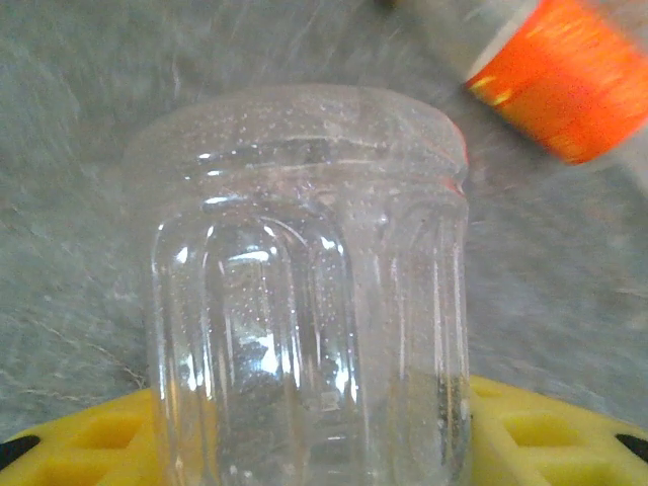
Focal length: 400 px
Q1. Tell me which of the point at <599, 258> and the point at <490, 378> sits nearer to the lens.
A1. the point at <490, 378>

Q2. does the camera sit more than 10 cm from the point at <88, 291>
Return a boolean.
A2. true

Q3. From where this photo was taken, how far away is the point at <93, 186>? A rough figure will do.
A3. roughly 16 cm

